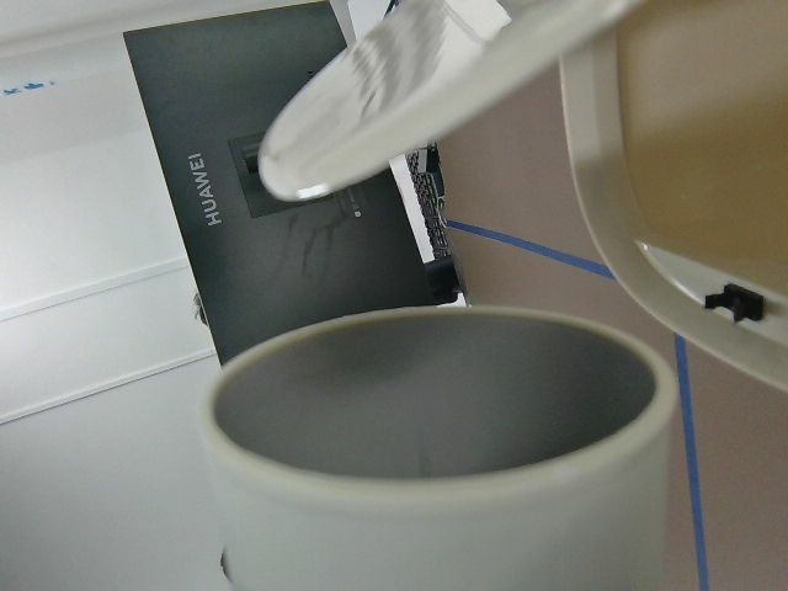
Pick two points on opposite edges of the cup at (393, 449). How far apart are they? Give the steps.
Physical size ≈ 8.4 cm
Edge pixels: (205, 449), (667, 449)
Apparent size = 667 − 205 = 462 px
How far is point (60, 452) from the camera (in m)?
2.546
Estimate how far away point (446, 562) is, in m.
0.077
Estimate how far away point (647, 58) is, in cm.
18.5
